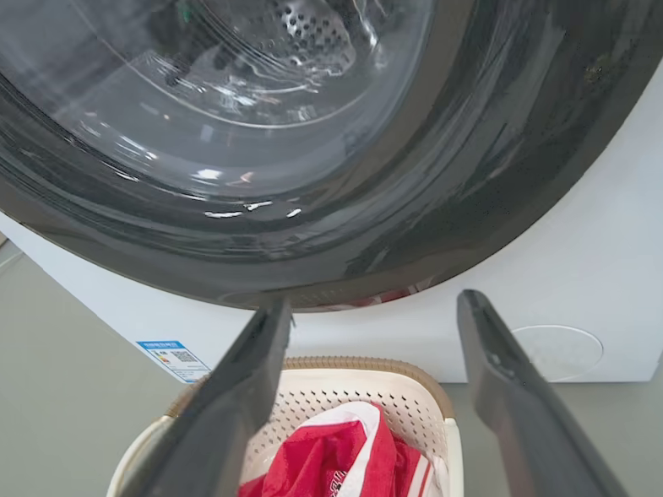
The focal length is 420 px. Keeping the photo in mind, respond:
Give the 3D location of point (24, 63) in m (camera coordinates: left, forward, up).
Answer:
(0.216, 0.298, 0.131)

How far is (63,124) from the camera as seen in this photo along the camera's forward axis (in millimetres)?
320

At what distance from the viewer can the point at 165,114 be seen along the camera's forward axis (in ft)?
1.032

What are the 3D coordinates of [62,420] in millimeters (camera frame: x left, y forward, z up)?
(394, 639, -253)

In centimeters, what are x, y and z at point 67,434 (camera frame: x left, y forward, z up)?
(37.3, 61.7, -26.4)

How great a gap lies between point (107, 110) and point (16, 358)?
0.664m

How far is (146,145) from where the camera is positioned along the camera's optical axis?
1.059 ft

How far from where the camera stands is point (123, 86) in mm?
310

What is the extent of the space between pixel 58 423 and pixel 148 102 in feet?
1.813

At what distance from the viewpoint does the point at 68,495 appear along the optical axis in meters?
0.548

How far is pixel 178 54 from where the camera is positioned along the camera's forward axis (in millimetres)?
291

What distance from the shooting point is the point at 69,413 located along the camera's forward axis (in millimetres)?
643

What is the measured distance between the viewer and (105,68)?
11.99 inches

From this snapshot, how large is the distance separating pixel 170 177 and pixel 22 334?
69.5 cm

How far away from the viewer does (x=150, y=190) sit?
1.063 ft
